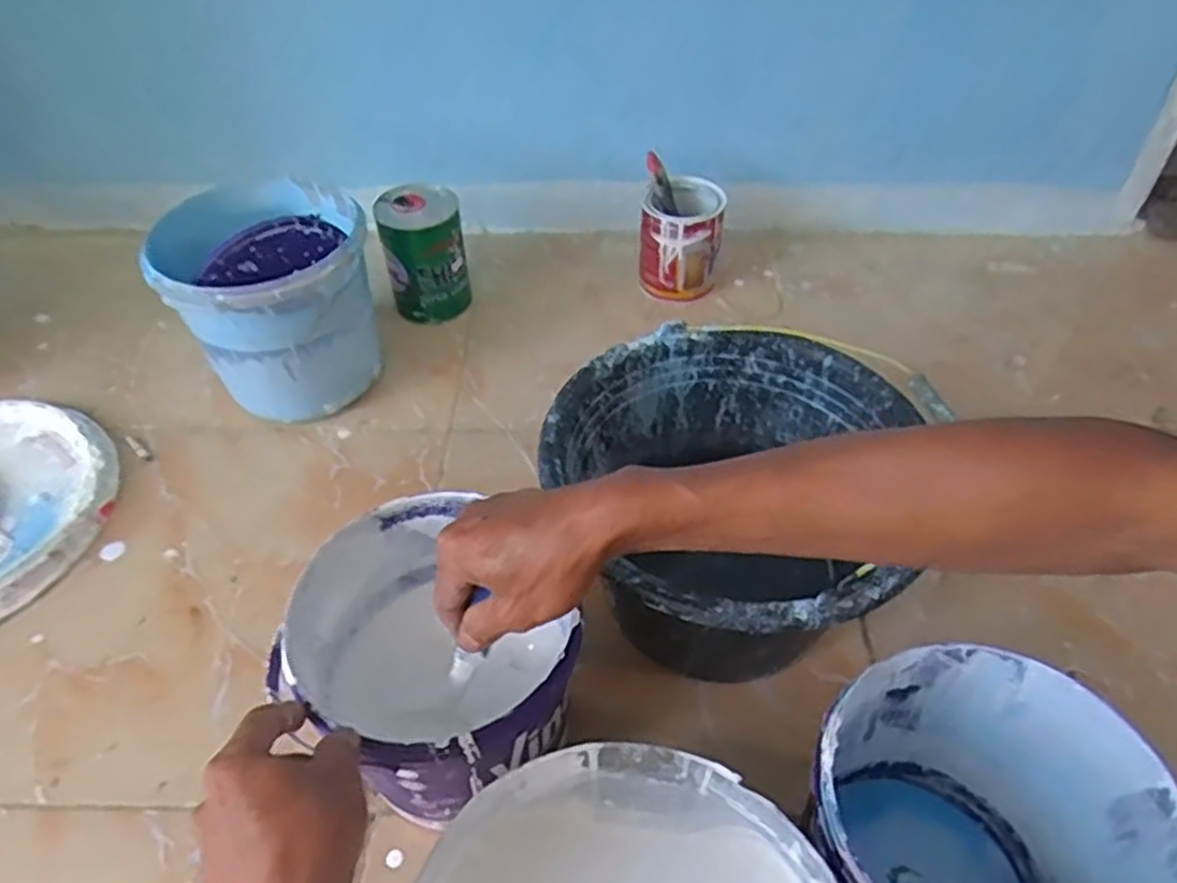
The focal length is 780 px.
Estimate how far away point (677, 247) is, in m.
0.95
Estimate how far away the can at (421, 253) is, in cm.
97.0
